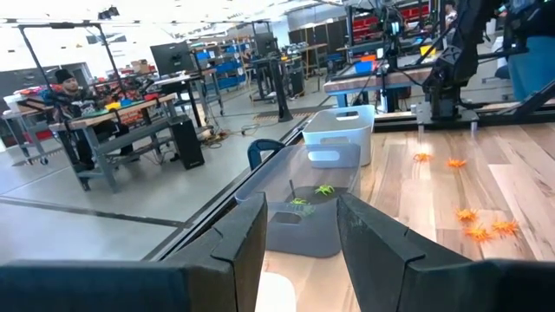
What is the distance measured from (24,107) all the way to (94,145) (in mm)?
1450

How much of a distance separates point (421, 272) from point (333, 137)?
50.2cm

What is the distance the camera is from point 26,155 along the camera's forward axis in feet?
15.183

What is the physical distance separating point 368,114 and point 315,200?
12.28 inches

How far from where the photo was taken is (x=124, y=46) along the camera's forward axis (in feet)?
14.286

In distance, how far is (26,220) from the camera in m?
2.882

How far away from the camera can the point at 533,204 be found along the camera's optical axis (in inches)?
14.16

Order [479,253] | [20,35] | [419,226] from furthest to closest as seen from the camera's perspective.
[20,35]
[419,226]
[479,253]

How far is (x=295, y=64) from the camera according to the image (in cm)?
537.0

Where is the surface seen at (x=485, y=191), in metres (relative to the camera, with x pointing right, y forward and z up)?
(0.299, 0.404, -0.048)

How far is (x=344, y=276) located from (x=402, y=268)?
0.278m

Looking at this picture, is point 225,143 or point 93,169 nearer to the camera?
point 93,169

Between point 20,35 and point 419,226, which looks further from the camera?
point 20,35

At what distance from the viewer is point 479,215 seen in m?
0.361

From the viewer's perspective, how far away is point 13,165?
15.175 feet

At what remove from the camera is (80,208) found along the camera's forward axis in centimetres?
293.8

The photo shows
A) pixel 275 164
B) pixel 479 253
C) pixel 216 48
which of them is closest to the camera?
pixel 479 253

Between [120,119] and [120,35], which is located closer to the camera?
[120,119]

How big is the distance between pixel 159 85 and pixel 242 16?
7.467 feet

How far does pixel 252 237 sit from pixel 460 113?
74.9 centimetres

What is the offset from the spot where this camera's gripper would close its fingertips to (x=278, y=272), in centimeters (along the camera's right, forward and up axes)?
(-1.1, 22.9, -11.9)

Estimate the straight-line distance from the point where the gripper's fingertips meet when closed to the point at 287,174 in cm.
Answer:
41.8

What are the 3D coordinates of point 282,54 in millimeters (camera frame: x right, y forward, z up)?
(51, 5157, 1922)

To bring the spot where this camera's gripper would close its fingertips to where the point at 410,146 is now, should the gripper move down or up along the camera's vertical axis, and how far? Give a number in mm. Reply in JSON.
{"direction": "up", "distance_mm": 44}

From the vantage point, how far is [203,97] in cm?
457.4

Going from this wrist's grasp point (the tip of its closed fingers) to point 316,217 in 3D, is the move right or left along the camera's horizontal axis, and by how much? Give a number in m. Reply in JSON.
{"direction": "right", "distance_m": 0.032}

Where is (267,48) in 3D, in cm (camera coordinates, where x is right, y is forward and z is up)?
(-21.9, 513.4, 200.9)
